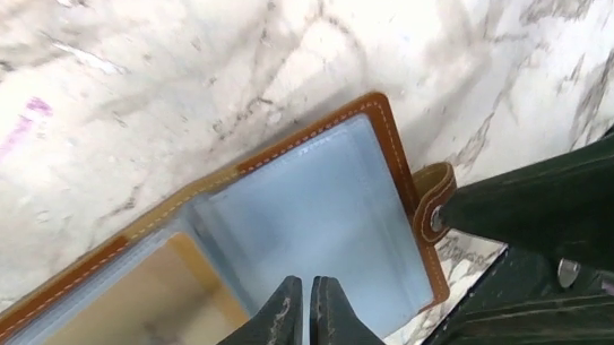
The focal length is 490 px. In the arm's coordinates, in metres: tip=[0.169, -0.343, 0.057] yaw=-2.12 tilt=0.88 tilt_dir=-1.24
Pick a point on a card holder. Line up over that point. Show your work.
Card holder: at (318, 208)
Going straight down, the gripper lands at: (262, 263)
Gap right in the picture ≈ 0.018 m
Gap up in the picture ≈ 0.019 m
Picture right, in the arm's axes = (cos(yaw), sin(yaw)) = (cos(-2.12), sin(-2.12)) = (-0.522, -0.853)
Picture up, in the arm's axes = (-sin(yaw), cos(yaw)) = (0.853, -0.522)
Move = gap right · picture right + gap up · picture up = 0.018 · (-0.522, -0.853) + 0.019 · (0.853, -0.522) = (0.007, -0.025) m
New position = tip + move = (0.169, -0.343) + (0.007, -0.025) = (0.176, -0.368) m
Length of the move = √(0.007² + (-0.025)²) = 0.026 m
Lined up to begin with (within 0.02 m)? 0.026 ≥ 0.02, so no
